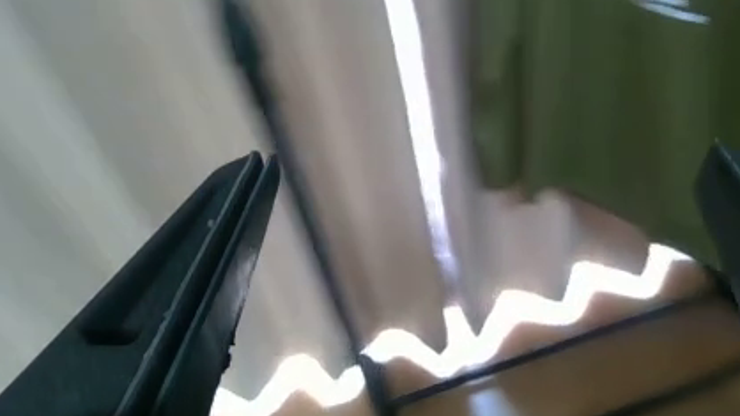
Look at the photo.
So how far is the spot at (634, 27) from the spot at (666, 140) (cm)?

14.6 cm.

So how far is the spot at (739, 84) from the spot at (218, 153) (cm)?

61.2 cm.

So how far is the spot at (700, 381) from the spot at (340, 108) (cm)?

82.7 cm.

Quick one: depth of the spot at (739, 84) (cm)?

53.2 cm.

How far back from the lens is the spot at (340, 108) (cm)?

75.9 cm.

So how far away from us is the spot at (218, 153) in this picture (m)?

0.764 m.

